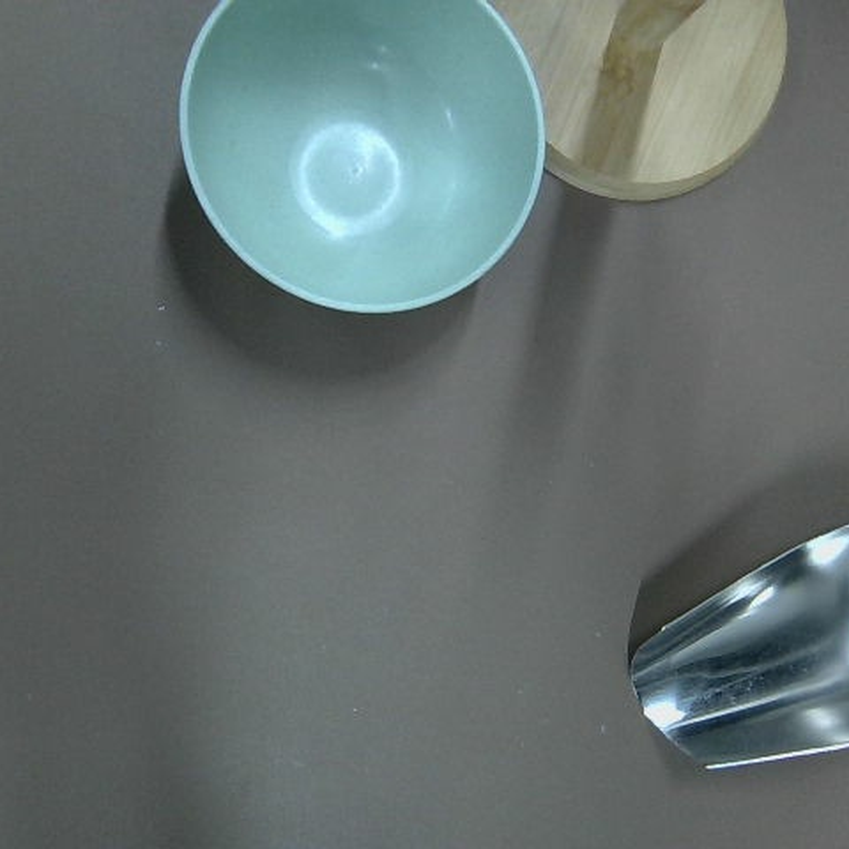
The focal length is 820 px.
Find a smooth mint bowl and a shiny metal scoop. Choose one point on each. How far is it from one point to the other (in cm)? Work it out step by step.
Smooth mint bowl: at (359, 145), depth: about 35.0 cm
Shiny metal scoop: at (809, 658), depth: about 37.5 cm
Difference in the image plane: about 30.6 cm
Depth difference = 37.5 - 35.0 = 2.5 cm
Straight-line distance = sqrt(difference in the image plane^2 + depth difference^2) = sqrt(30.6^2 + 2.5^2) = 30.7 cm
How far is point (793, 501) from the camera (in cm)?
39.3
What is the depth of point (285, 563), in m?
0.349
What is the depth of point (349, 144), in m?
0.350
